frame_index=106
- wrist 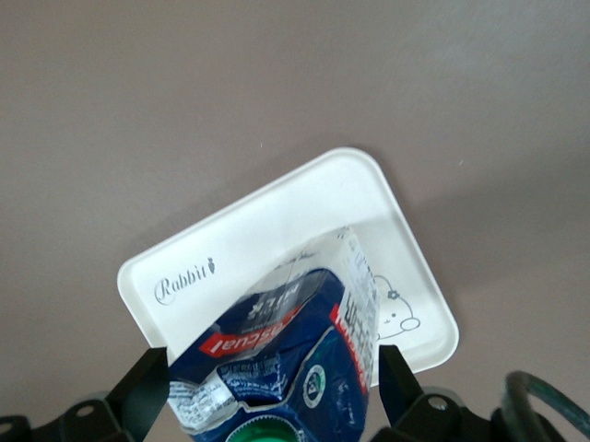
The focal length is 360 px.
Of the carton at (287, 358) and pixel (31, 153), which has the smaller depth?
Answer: carton at (287, 358)
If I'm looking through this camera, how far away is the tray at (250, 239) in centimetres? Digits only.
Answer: 34.9
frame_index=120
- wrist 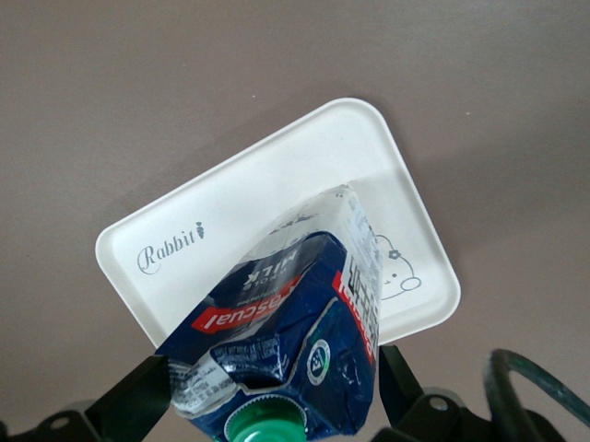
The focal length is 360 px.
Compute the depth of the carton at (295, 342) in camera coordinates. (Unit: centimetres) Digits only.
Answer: 12.9
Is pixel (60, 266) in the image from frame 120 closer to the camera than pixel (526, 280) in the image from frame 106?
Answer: No.
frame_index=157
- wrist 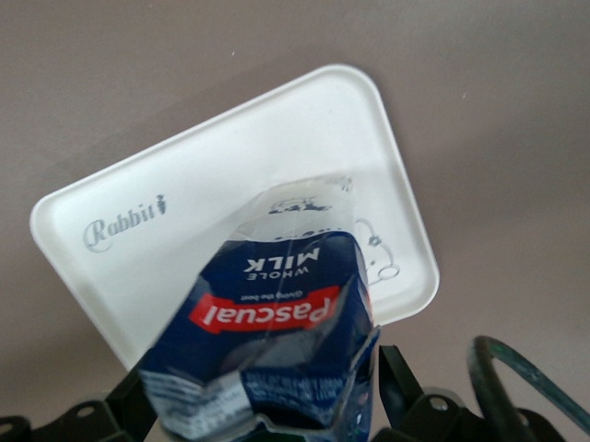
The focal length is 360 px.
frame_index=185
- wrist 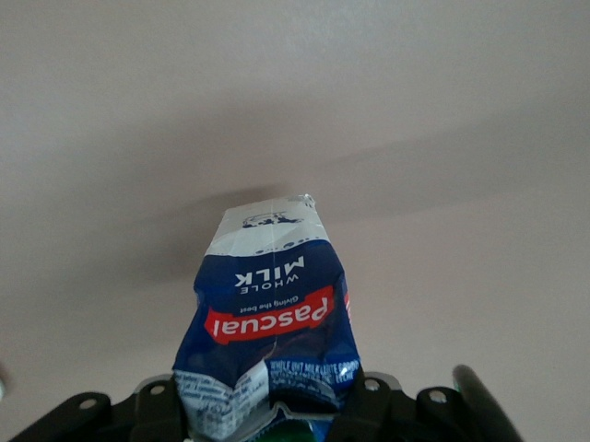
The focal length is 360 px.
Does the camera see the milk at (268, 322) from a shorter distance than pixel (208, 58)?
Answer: Yes.
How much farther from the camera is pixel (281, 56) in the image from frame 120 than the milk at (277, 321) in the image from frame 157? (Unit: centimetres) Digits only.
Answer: 18.0
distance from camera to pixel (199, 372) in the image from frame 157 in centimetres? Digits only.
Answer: 9.5
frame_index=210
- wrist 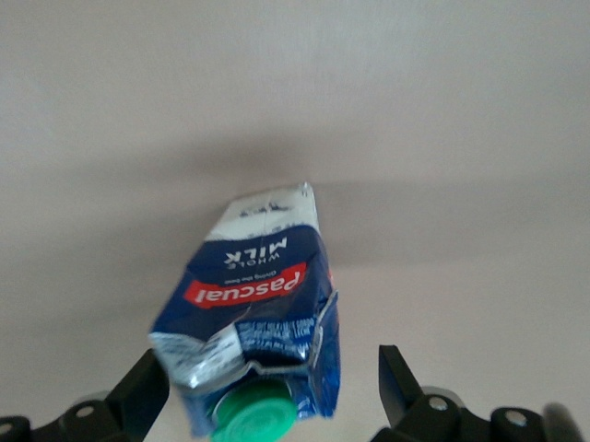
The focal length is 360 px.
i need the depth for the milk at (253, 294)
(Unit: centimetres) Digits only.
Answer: 15.3
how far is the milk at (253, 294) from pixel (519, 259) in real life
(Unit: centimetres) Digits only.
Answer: 29.1
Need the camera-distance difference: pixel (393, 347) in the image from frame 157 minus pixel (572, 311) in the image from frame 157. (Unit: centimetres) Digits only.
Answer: -17.7
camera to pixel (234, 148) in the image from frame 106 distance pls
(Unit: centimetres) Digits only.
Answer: 33.6
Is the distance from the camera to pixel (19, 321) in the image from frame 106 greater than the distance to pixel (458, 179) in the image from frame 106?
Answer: Yes.
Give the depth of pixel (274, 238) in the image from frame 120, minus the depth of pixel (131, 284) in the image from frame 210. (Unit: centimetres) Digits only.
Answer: -8.9
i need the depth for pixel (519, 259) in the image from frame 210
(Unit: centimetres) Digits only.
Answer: 33.3
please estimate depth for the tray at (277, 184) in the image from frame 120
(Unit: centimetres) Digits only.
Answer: 31.6
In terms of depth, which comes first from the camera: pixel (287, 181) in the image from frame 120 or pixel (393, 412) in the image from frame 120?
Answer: pixel (393, 412) in the image from frame 120
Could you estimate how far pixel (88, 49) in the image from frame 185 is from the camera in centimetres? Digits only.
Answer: 33.7
